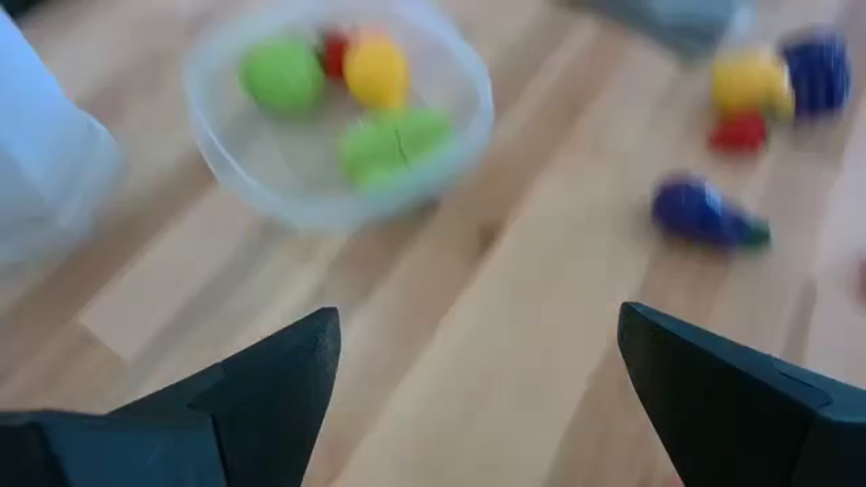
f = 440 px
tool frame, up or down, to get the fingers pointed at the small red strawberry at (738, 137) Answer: up
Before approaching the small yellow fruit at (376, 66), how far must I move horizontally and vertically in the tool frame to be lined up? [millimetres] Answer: left: 47, then up: 68
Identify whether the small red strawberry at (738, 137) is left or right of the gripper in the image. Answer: right
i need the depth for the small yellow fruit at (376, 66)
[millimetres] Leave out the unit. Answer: 261
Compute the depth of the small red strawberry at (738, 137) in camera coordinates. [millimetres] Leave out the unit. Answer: 305
